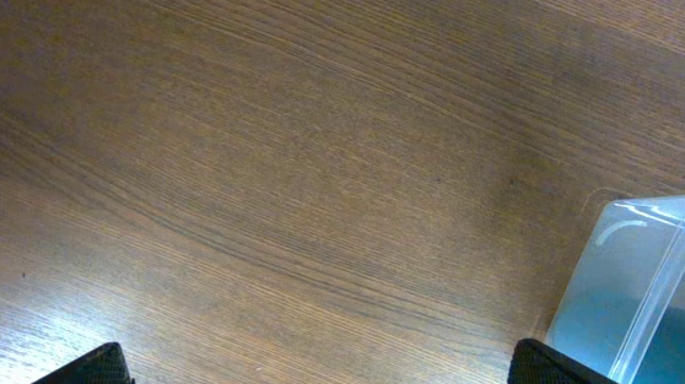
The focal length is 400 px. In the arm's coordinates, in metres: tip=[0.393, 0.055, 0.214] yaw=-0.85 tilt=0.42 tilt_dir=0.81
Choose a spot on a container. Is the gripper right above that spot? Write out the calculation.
Container: at (632, 326)
Spot straight below the gripper: (332, 253)
Offset right in the image: about 0.162 m
Offset up in the image: about -0.024 m
Image right, in the arm's axes = (cos(yaw), sin(yaw)) = (cos(-0.85), sin(-0.85)) = (0.660, -0.751)
Image up, in the arm's axes = (-sin(yaw), cos(yaw)) = (0.751, 0.660)
Move = offset right * image right + offset up * image up = 0.162 * (0.660, -0.751) + (-0.024) * (0.751, 0.660) = (0.089, -0.138) m
New position = tip + move = (0.393, 0.055) + (0.089, -0.138) = (0.482, -0.083) m
Length of the move = sqrt(0.089^2 + (-0.138)^2) = 0.164 m
Lined up (within 0.02 m)? 0.164 >= 0.02, so no
